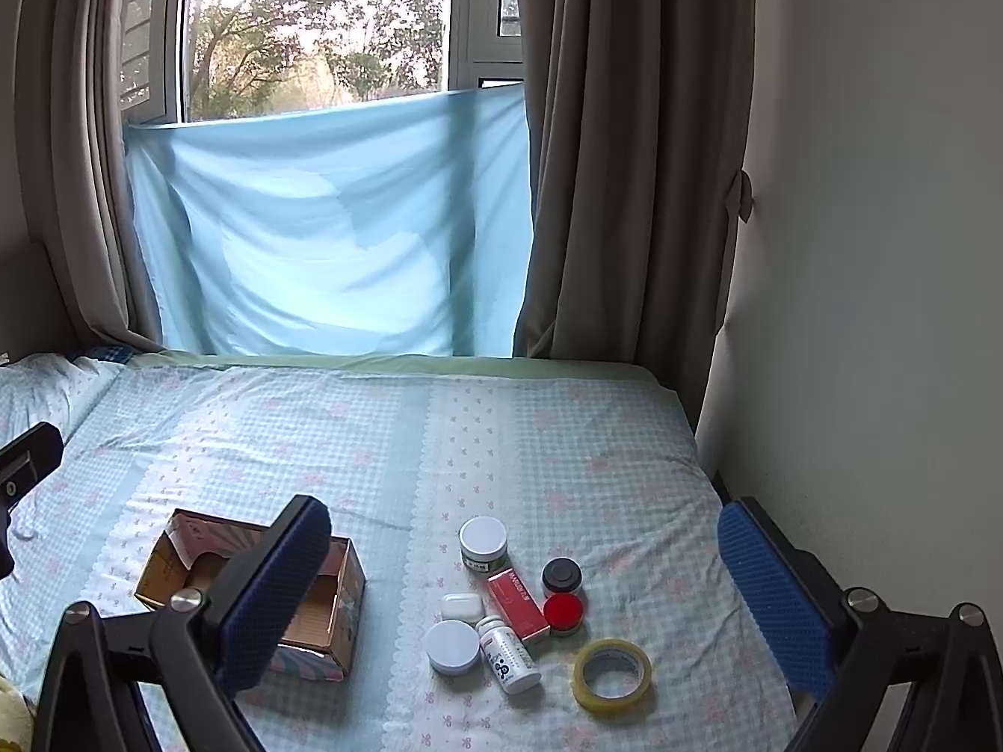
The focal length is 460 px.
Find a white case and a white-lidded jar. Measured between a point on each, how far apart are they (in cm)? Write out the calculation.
White case: pixel (462, 606), depth ~ 56.7 cm
White-lidded jar: pixel (484, 542), depth ~ 61.4 cm
Difference across the image ~ 8.7 cm
Depth difference = 61.4 - 56.7 = 4.7 cm
Distance = sqrt(difference across the image**2 + depth difference**2) = sqrt(8.7**2 + 4.7**2) = 9.9 cm
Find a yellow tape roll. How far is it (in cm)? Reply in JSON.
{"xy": [613, 673], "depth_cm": 48.3}
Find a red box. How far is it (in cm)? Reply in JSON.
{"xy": [518, 603], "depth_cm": 54.8}
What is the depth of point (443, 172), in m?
1.066
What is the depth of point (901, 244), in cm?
45.0
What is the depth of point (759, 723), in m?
0.394
